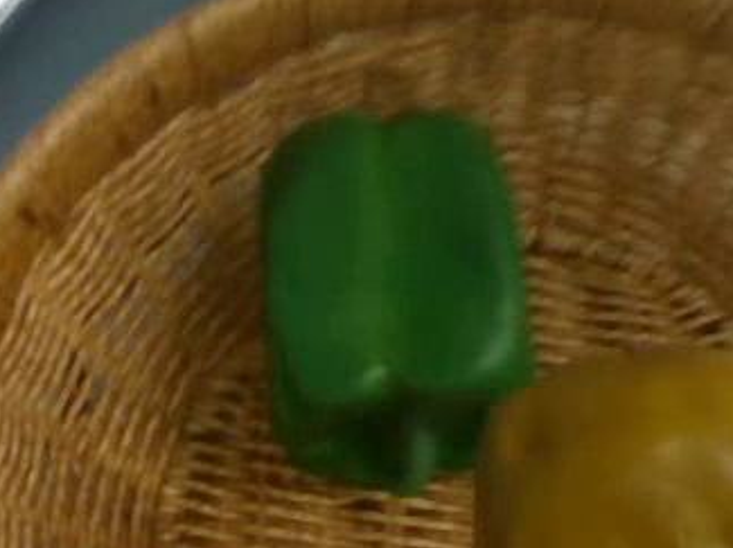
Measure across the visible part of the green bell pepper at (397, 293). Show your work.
True size ≈ 9.3 cm
Endpoints: (391, 118), (405, 495)
Size in the image = √((405 - 391)² + (495 - 118)²) = 377 px
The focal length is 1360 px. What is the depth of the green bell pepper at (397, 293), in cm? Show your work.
Depth = focal length · true size / size in the image = 1360 · 9.3 / 377 = 33.5 cm
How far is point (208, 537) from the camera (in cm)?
35.8
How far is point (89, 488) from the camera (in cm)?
34.3
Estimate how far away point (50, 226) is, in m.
0.32
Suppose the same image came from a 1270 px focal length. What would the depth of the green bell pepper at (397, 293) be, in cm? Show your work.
Depth = focal length · true size / size in the image = 1270 · 9.3 / 377 = 31.3 cm
